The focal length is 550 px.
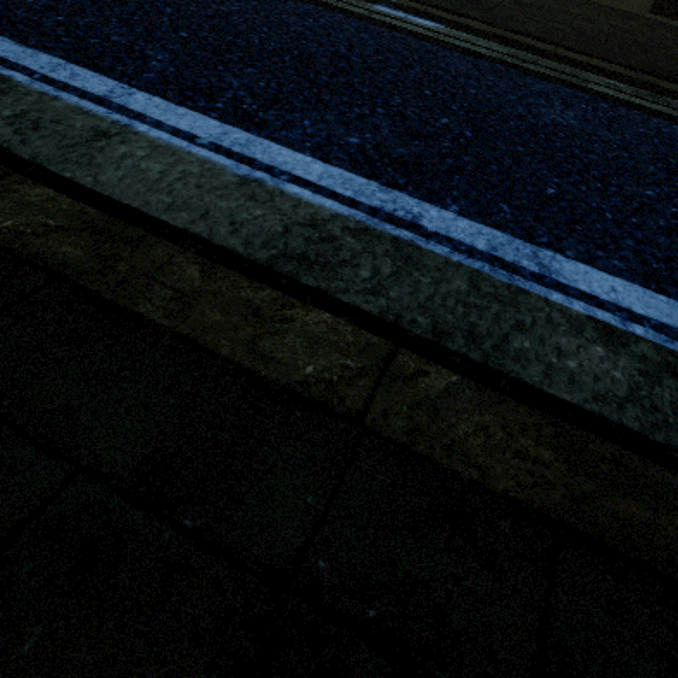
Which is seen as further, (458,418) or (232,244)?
(232,244)

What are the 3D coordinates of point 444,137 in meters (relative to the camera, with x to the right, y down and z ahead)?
(0.51, -1.00, 2.58)

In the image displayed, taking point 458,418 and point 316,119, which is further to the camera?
point 316,119

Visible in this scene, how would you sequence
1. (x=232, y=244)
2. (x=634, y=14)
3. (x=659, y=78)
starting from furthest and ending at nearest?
(x=634, y=14), (x=659, y=78), (x=232, y=244)

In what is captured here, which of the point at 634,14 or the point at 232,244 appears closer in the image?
the point at 232,244

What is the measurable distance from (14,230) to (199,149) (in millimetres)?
779

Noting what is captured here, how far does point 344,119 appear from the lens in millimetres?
2485

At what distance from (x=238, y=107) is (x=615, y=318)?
5.69ft

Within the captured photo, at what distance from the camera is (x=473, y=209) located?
2.08 m

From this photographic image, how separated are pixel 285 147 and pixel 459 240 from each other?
809 millimetres

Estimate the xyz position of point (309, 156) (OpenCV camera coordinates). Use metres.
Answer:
(-0.12, -0.74, 2.13)

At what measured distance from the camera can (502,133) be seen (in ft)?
9.17

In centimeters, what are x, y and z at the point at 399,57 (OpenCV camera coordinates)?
(40, -190, 349)

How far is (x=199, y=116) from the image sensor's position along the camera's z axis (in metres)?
2.19

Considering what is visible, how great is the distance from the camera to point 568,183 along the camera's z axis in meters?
2.47

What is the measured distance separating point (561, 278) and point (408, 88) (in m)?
1.75

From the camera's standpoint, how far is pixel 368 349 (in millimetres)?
1372

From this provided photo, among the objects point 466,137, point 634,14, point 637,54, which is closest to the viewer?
point 466,137

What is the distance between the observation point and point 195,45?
2.83 metres

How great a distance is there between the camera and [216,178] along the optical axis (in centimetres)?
186

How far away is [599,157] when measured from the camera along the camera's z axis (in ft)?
9.26

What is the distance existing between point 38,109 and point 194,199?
77cm

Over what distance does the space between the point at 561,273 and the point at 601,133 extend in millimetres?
1811
